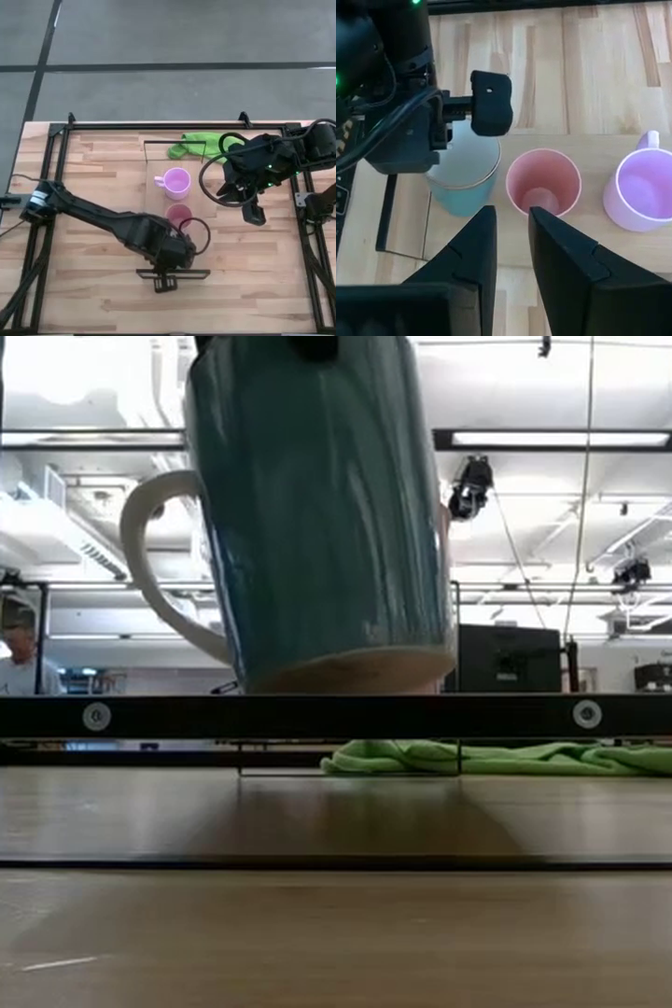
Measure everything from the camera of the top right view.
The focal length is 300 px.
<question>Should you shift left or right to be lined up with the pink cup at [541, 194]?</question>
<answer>In the photo, the pink cup at [541, 194] is found to the right of the gripper.</answer>
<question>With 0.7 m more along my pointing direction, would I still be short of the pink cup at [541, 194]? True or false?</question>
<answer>false</answer>
